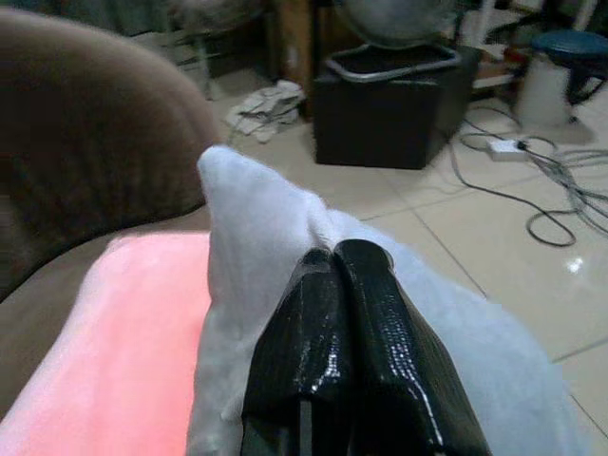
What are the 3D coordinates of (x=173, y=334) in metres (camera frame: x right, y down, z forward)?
(-0.098, 0.078, 0.282)

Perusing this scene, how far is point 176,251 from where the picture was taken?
1.122ft

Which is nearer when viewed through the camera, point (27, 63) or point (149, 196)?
point (27, 63)

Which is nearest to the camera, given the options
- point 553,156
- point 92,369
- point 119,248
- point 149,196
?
point 92,369

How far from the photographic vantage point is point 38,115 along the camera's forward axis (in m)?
0.491

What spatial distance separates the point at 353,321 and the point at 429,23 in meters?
1.255

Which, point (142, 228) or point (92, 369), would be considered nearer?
point (92, 369)

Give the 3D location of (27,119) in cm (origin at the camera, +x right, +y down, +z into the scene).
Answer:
(-35.6, -13.9, 48.8)

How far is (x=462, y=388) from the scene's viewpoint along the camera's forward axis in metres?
0.062

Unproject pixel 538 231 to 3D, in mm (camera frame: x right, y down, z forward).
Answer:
(681, 9, 1127)

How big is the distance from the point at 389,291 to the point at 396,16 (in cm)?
117.2

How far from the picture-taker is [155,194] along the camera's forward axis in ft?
1.943

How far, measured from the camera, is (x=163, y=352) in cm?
27.2

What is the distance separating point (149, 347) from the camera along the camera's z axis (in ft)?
0.905

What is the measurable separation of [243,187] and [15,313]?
0.528m

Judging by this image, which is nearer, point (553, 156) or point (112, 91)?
point (112, 91)

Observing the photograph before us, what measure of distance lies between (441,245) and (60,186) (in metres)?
0.916

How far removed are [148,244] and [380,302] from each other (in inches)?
12.61

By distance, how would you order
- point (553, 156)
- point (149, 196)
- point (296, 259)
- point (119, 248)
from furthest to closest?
point (553, 156)
point (149, 196)
point (119, 248)
point (296, 259)

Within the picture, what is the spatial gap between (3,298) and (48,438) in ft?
1.243

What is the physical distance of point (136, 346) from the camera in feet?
0.907

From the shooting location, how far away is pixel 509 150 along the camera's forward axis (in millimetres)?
1359

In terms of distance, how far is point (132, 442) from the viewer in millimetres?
232
